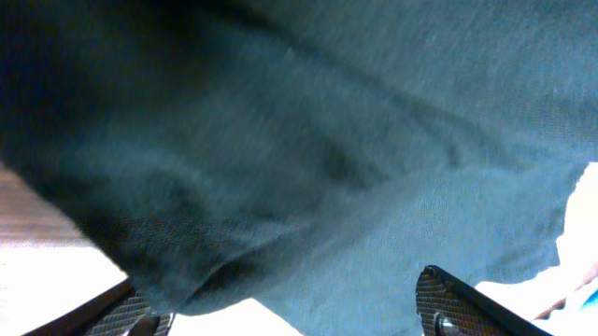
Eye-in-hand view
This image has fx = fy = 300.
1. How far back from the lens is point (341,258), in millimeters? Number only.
140
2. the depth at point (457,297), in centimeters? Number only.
7
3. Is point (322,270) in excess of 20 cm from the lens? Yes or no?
no
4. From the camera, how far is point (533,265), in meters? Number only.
0.22
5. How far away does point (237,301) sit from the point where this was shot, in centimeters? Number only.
13
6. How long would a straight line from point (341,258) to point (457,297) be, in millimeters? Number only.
70
